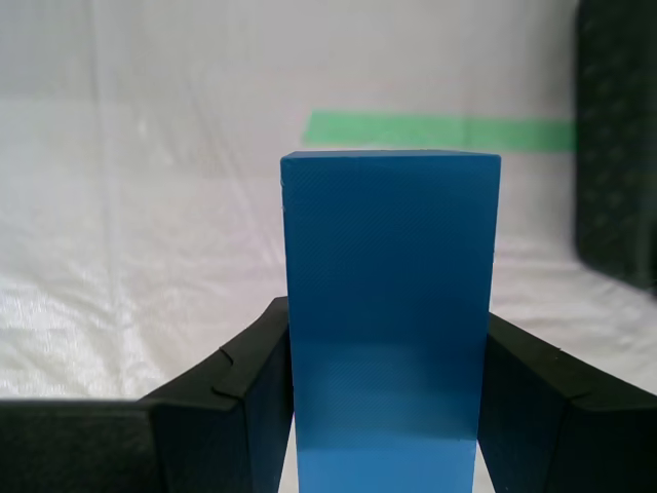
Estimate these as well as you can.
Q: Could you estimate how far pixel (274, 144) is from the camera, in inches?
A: 8.9 inches
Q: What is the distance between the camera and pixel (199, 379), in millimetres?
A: 62 millimetres
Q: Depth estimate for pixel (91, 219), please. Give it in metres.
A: 0.222 metres
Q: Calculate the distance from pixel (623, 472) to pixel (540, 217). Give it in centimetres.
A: 23.2 centimetres
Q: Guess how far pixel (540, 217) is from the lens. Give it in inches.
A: 10.0 inches
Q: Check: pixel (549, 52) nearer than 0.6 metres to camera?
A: Yes
